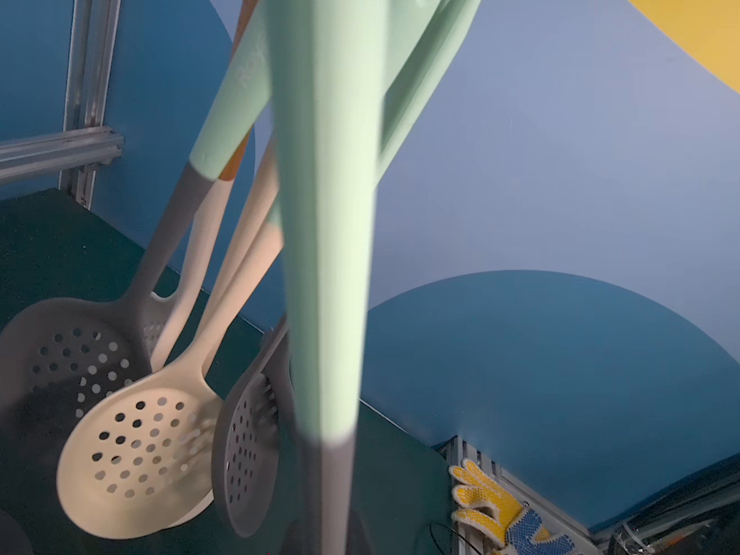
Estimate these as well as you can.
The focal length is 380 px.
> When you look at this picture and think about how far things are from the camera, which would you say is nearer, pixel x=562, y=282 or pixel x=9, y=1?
pixel x=9, y=1
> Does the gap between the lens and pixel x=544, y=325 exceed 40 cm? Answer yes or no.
yes
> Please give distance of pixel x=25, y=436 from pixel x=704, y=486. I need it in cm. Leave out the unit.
81.5
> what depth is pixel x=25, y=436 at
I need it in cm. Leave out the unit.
19.8
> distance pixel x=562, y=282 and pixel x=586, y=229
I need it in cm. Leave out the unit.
6.6
